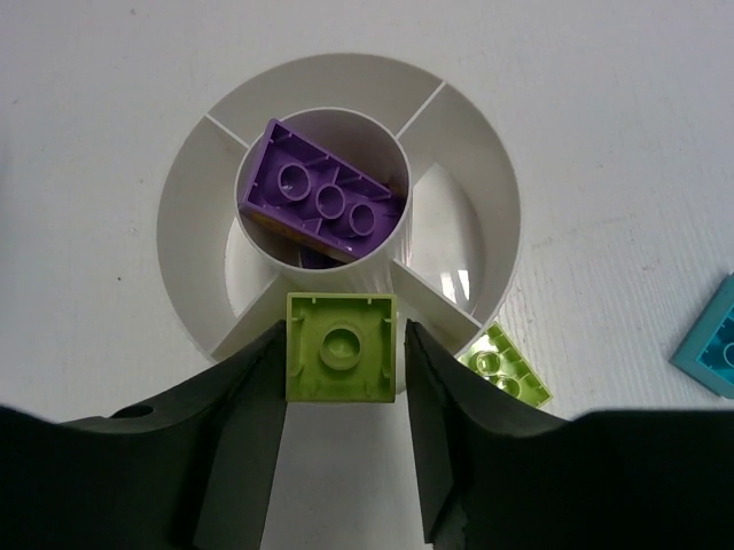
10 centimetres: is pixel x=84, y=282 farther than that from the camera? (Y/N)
Y.
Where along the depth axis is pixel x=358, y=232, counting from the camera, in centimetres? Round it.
17 centimetres.
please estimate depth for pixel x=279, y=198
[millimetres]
156 millimetres.
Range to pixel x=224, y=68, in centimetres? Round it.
31 centimetres.
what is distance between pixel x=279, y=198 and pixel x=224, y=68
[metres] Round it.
0.20 metres.
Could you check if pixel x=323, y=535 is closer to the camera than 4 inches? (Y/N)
N.
